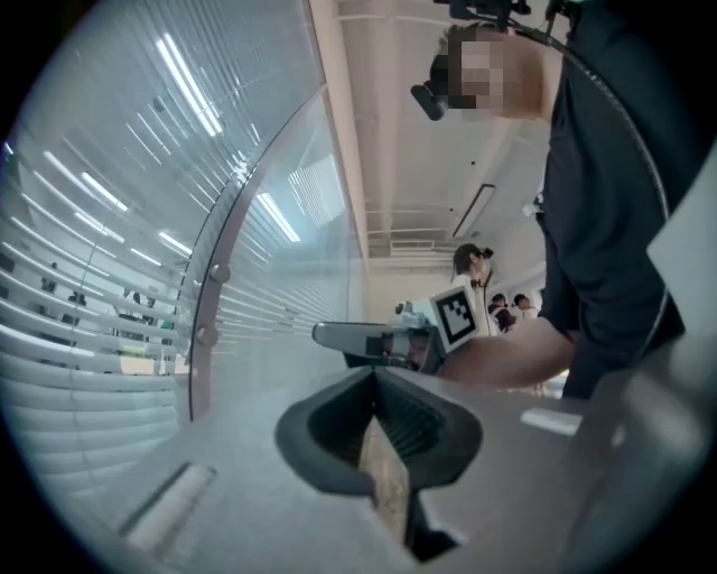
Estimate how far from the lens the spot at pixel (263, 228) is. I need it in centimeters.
Around 35.6 centimeters.
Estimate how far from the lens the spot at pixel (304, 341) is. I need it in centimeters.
Around 55.1 centimeters.
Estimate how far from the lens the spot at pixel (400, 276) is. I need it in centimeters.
Around 364.8 centimeters.
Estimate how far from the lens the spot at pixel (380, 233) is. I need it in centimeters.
Around 359.8 centimeters.
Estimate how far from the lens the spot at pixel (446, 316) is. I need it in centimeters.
Around 17.7 centimeters.
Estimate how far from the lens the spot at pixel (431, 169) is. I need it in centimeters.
Around 215.9 centimeters.
